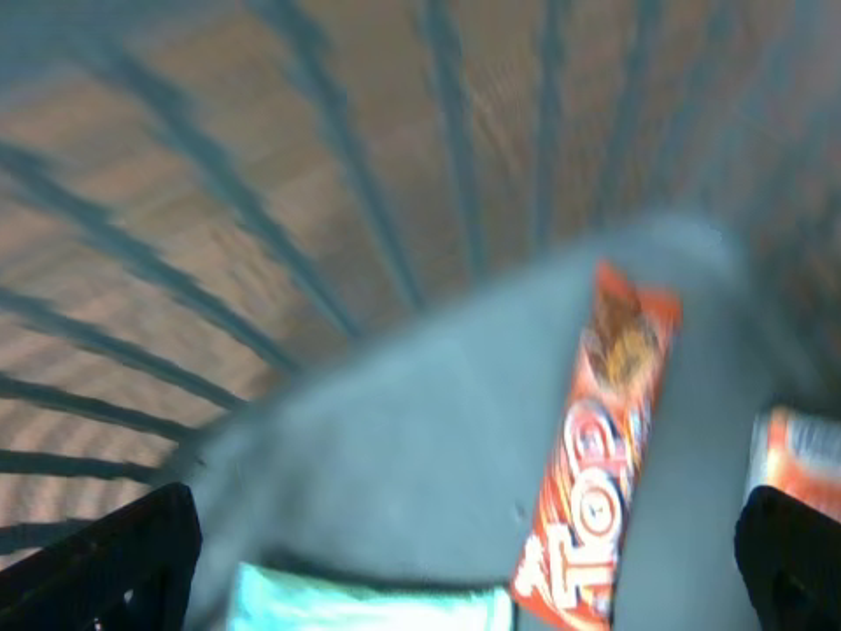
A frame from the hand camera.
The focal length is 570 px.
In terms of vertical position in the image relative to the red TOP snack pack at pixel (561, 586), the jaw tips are further up.
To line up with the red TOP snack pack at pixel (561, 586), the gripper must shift right.
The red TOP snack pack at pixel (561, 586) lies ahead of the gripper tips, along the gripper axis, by 11.0 cm.
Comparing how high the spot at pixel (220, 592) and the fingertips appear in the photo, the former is lower.
